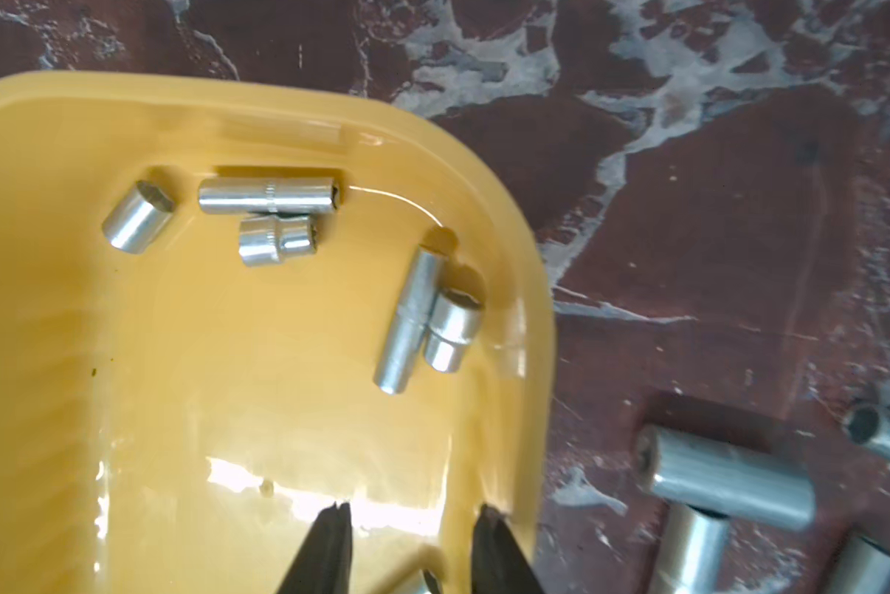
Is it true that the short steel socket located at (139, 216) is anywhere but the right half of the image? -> yes
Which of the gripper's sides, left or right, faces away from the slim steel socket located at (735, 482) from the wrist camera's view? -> left
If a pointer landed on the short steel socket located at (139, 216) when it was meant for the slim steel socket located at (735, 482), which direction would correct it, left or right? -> right
